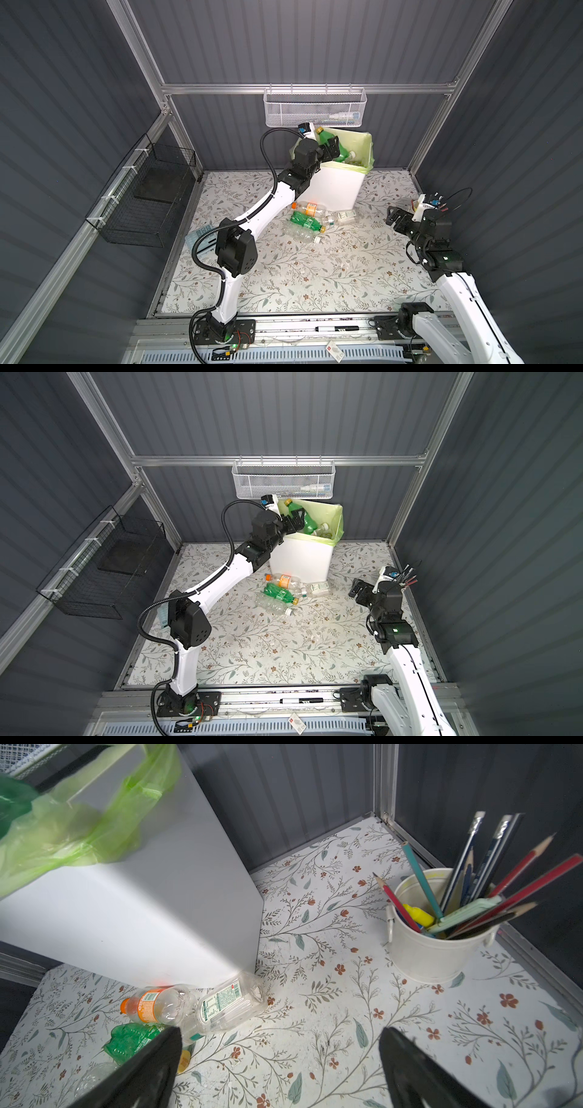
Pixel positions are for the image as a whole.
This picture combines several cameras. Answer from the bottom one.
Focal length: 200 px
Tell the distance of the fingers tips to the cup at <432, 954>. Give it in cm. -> 20.8 cm
